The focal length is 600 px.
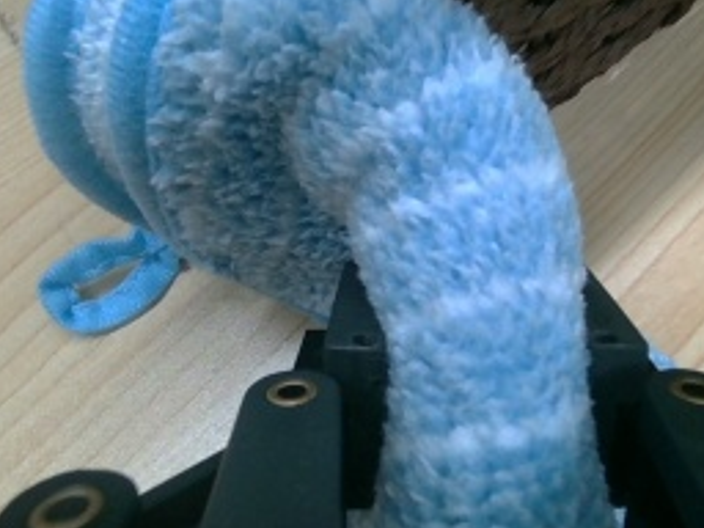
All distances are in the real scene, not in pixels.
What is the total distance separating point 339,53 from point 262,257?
1.53 inches

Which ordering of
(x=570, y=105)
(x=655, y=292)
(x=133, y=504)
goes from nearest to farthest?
(x=133, y=504) < (x=655, y=292) < (x=570, y=105)

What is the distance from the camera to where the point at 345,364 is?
0.078m

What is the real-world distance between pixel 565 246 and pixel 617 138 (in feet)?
0.316

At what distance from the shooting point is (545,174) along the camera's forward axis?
7.1 cm

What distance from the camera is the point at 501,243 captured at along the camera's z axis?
0.228 ft

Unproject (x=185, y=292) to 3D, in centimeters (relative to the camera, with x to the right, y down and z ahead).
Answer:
(-4.0, 0.7, 15.0)

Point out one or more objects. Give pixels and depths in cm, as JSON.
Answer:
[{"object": "cloth", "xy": [367, 114], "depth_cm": 7.1}]

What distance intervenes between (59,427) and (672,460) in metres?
0.131

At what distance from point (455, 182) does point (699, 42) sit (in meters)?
0.133

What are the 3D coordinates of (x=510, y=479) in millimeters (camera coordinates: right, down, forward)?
(18, 24, 66)

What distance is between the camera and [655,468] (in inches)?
2.59

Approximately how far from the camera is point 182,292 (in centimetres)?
15.0

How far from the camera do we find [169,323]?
5.82 inches

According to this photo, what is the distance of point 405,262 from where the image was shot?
0.238 feet

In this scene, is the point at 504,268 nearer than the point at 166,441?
Yes

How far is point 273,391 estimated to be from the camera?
7.5 centimetres

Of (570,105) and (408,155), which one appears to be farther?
(570,105)
